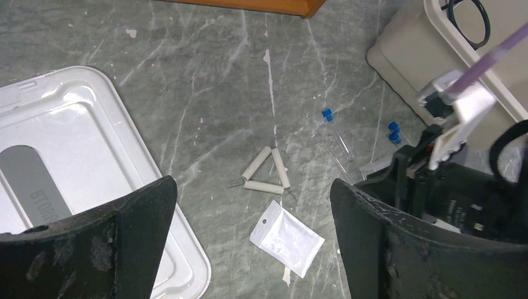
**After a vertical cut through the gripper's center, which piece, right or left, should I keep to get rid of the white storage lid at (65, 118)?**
right

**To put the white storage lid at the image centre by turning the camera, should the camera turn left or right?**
left

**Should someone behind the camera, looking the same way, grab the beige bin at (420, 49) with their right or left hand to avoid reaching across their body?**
right

